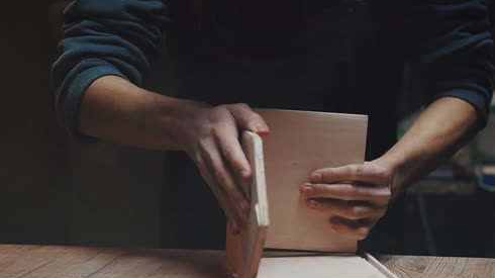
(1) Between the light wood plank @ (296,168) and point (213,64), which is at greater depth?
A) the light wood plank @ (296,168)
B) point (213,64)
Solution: B
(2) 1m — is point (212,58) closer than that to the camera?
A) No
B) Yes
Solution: A
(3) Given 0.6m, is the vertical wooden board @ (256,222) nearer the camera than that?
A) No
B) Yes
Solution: A
